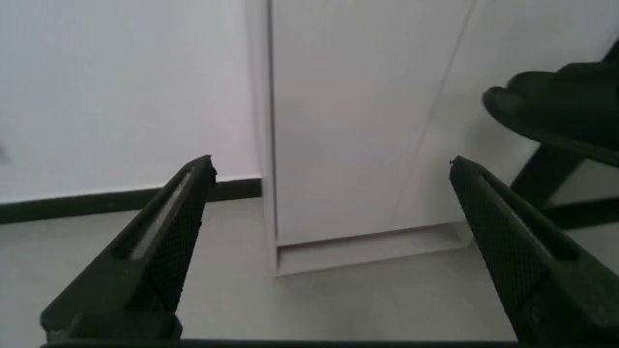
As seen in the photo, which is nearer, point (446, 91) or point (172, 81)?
point (446, 91)

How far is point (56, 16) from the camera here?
1.806 feet

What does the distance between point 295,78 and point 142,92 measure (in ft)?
1.405

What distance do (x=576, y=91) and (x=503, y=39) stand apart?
0.218 metres

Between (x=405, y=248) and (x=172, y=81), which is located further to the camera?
(x=405, y=248)

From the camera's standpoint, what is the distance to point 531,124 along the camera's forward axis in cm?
30.4

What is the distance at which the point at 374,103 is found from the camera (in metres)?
0.473

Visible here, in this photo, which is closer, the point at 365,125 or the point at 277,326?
the point at 365,125

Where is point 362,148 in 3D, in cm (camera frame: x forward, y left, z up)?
(53.3, -9.5, 5.1)

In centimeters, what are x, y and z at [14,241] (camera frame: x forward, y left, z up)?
(78.6, 73.5, -15.9)

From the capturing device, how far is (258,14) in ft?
1.110

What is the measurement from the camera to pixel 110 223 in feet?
2.742

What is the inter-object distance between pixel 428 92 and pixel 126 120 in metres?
0.638

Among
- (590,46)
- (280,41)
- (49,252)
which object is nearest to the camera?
(280,41)

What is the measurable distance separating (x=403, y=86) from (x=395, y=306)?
530 millimetres

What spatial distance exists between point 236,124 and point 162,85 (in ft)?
0.599

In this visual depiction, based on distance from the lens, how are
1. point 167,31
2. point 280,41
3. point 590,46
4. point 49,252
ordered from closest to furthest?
point 280,41, point 590,46, point 167,31, point 49,252

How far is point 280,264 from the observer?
77.2 centimetres

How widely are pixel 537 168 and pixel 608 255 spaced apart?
455mm

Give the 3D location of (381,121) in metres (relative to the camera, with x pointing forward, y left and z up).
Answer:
(0.501, -0.120, 0.091)

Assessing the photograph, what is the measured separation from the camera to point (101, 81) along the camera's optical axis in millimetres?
639

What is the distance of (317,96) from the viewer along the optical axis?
0.439 m

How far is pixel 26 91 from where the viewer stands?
2.034 feet
